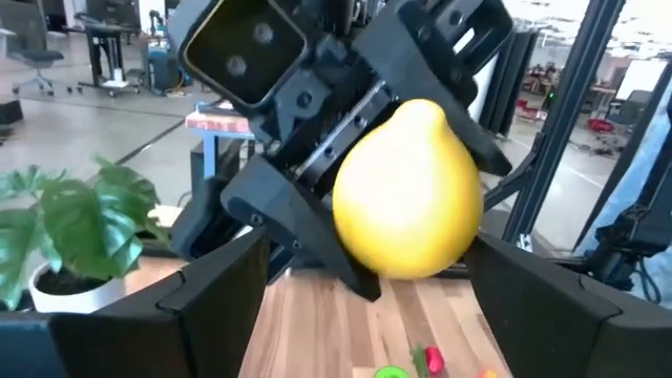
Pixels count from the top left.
**Question:** Does the toy fruit located at (406, 185) fit in 3 inches of space side to side?
**Answer:** Yes

**Question:** what depth is the toy fruit located at (406, 185) at
(in inches) Digits only.
**Answer:** 3.3

